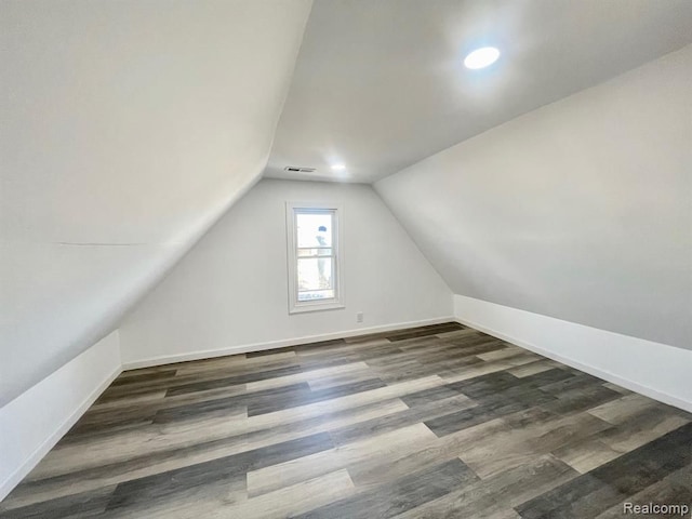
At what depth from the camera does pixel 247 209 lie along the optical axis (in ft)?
11.6

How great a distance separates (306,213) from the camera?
391cm

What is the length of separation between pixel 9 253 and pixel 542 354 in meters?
4.27

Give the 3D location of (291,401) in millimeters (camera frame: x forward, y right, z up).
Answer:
(2533, -482, -1256)

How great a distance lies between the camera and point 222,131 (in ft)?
4.00

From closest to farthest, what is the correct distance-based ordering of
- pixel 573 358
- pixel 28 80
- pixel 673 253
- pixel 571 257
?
pixel 28 80, pixel 673 253, pixel 571 257, pixel 573 358

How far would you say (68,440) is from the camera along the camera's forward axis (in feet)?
6.85

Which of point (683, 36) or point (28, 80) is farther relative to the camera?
point (683, 36)

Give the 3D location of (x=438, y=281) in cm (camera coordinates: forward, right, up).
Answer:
(466, 150, -36)

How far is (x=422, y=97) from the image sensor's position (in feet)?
5.37

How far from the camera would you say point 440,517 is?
1.48 m

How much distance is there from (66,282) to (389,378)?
103 inches

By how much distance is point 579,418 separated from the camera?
2215 millimetres

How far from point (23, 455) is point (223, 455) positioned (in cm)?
119

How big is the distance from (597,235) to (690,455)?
1.49 metres

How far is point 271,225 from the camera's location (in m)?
3.65

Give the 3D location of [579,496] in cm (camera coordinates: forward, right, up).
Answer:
(158, 128, -131)

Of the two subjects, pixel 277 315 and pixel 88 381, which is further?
pixel 277 315

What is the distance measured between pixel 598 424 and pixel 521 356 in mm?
1239

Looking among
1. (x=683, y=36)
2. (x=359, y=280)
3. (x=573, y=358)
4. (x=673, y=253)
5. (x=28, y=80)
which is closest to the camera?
(x=28, y=80)

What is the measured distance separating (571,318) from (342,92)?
320 cm

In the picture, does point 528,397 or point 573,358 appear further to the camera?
point 573,358

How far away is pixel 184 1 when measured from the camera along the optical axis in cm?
54
